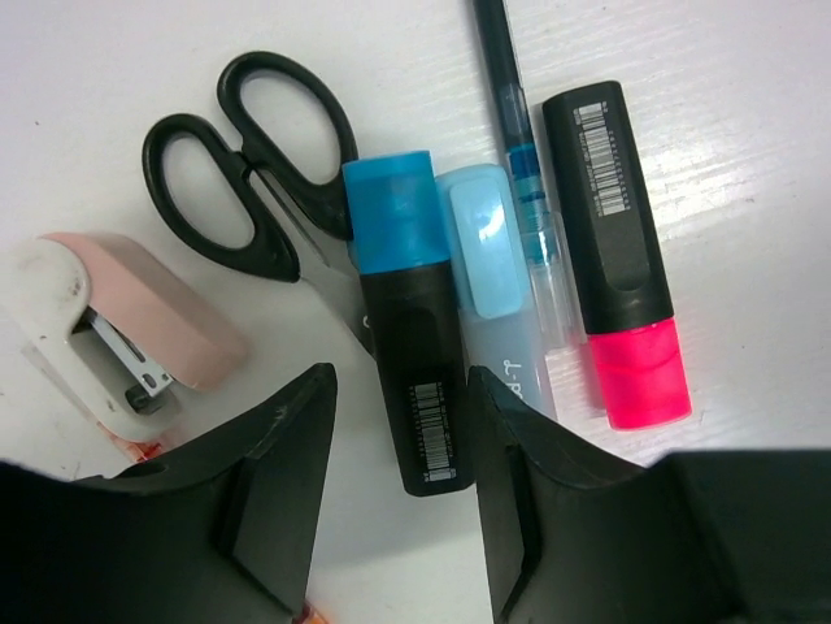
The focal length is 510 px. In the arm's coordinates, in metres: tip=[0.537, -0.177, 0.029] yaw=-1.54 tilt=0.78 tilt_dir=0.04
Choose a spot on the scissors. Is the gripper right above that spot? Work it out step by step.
Scissors: pixel (266, 256)
Where the gripper would land: (399, 374)
Offset right in the image ≈ -0.042 m
Offset up in the image ≈ 0.034 m
Image right, in the arm's axes = (cos(yaw), sin(yaw)) = (cos(-1.54), sin(-1.54)) = (0.031, -1.000)
Image up, in the arm's axes = (-sin(yaw), cos(yaw)) = (1.000, 0.031)
Move = offset right * image right + offset up * image up = -0.042 * (0.031, -1.000) + 0.034 * (1.000, 0.031) = (0.033, 0.043) m
Goal = tip + move = (0.537, -0.177) + (0.033, 0.043) = (0.570, -0.134) m
Distance to move = sqrt(0.033^2 + 0.043^2) = 0.054 m
Lined up (within 0.02 m)? 0.054 >= 0.02, so no
